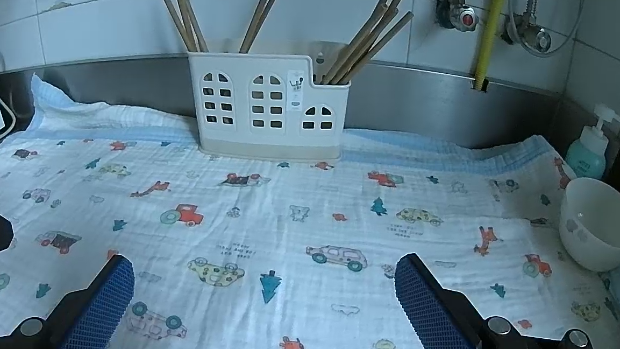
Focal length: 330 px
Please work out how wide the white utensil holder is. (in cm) 18.7 centimeters
